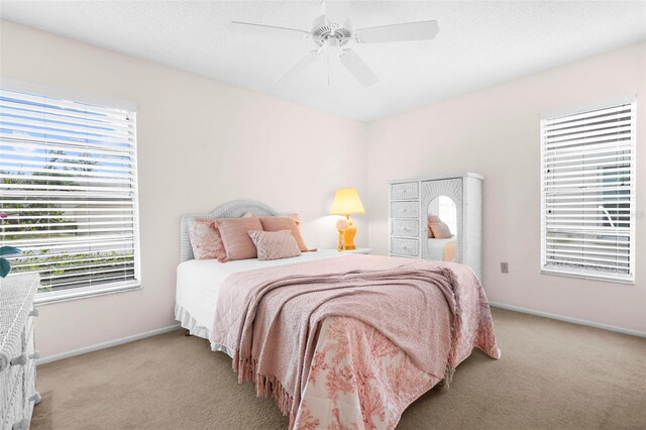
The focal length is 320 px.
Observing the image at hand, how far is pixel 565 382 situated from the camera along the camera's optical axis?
204 cm

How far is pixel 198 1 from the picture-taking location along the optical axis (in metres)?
2.13

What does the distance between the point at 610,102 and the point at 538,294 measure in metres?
1.93

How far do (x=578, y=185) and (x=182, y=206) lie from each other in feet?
12.7

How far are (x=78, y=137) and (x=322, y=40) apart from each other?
2122mm

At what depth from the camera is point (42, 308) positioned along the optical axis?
2406 mm

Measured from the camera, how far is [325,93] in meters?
3.76

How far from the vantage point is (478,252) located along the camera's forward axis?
367cm

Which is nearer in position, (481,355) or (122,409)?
(122,409)

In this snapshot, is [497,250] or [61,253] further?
[497,250]

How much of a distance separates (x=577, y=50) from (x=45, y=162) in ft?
14.9

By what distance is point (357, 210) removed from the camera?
430 centimetres

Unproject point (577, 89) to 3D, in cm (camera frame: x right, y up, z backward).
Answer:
(245, 121, -308)

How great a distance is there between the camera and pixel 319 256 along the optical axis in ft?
10.1

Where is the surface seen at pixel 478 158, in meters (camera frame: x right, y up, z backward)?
(1.84, 0.66, -3.77)

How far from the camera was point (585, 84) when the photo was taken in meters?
3.03

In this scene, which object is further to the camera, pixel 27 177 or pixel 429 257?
pixel 429 257

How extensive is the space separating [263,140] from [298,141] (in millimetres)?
528

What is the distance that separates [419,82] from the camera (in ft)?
11.4

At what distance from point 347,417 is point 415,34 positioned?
201cm

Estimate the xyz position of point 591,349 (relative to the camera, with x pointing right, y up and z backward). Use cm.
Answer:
(210, -105, -250)

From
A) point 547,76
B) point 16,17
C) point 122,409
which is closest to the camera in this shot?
point 122,409

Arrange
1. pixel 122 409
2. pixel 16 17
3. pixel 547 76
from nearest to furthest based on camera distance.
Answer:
pixel 122 409
pixel 16 17
pixel 547 76
